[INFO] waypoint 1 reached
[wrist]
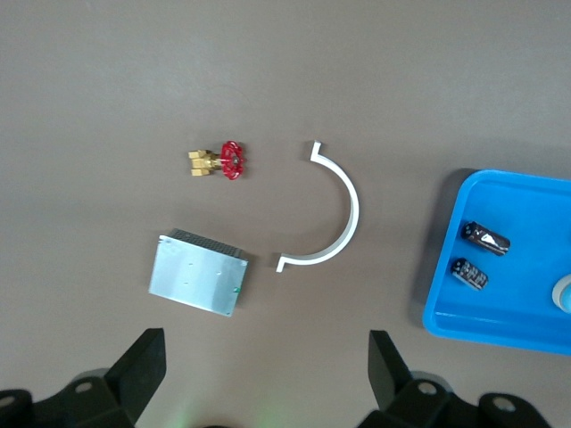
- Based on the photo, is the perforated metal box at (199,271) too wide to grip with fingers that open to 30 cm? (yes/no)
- No
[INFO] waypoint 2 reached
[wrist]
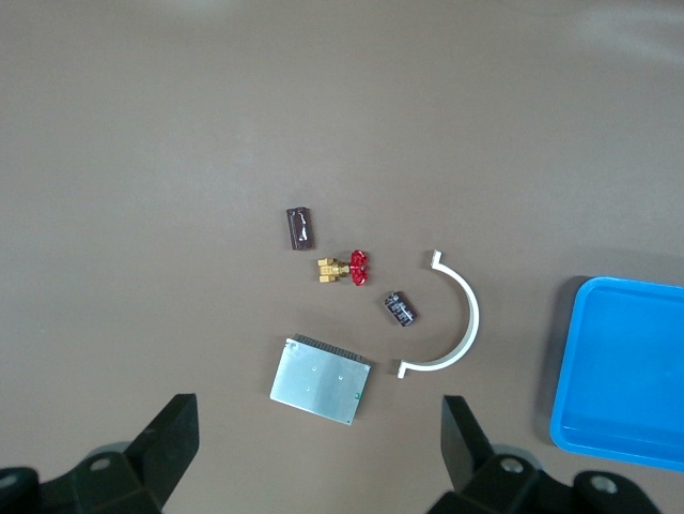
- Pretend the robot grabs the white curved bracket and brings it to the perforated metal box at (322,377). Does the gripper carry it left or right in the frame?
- Left
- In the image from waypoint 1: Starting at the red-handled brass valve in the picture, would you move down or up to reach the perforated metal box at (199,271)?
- Down
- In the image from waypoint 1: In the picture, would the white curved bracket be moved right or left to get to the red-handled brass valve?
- Left
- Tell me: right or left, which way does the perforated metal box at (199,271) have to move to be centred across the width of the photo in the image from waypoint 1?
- Right
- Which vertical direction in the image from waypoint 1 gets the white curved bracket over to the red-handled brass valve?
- Up
